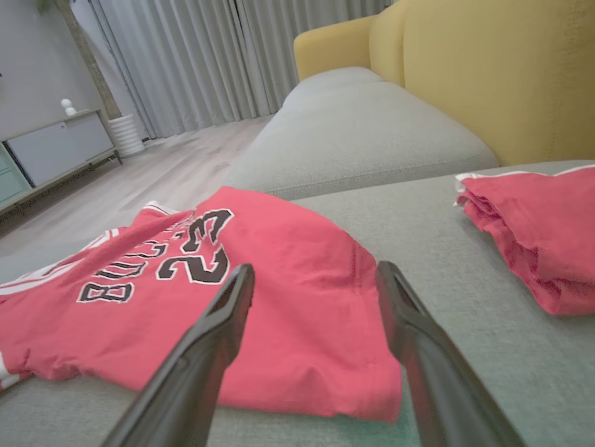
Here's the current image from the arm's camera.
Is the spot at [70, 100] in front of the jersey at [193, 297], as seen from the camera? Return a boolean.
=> False
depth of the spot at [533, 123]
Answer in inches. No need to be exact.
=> ~19 inches
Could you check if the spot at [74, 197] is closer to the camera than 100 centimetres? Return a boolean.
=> False
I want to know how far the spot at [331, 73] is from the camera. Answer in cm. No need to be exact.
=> ~223 centimetres
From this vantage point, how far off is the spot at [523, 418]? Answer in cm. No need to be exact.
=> ~13 centimetres
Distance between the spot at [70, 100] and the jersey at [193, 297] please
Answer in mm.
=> ~3151 millimetres
